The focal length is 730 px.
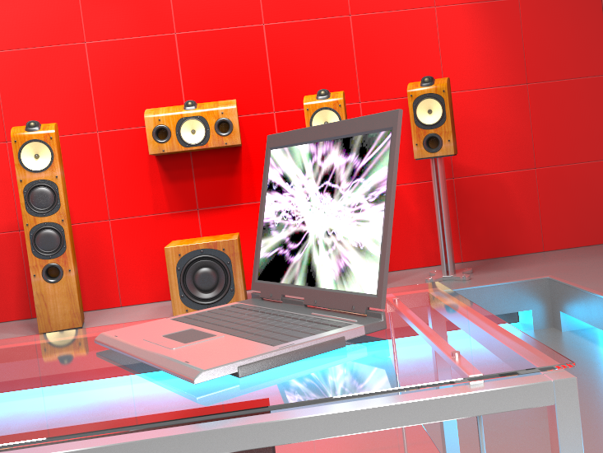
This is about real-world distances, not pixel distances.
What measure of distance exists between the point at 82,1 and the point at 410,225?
88.4 inches

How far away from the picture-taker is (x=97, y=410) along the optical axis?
762mm

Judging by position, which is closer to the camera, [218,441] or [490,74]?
[218,441]

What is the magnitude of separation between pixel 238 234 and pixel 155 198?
629mm

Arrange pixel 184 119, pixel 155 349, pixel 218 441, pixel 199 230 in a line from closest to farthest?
pixel 218 441 < pixel 155 349 < pixel 184 119 < pixel 199 230

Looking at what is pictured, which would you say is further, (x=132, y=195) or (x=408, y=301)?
(x=132, y=195)

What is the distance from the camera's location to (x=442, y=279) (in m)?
3.77

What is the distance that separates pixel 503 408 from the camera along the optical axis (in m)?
0.72

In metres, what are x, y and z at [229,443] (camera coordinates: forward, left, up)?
(0.71, 0.07, -0.21)

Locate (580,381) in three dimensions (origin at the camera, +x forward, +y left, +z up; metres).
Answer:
(2.72, -1.05, -0.58)

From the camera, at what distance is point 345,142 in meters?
1.04

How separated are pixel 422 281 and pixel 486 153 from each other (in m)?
0.95

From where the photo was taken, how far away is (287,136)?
3.85ft

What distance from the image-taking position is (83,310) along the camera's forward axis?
4.19 meters

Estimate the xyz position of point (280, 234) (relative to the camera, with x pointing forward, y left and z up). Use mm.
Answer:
(1161, 34, -12)

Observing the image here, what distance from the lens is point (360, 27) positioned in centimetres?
416

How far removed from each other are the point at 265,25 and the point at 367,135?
3.31m

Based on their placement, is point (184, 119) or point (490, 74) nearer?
point (184, 119)

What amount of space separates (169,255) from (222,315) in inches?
100

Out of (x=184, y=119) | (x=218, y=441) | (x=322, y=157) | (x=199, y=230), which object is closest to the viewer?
(x=218, y=441)

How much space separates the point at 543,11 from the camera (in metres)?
4.22

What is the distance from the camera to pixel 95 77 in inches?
161

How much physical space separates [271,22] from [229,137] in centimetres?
74
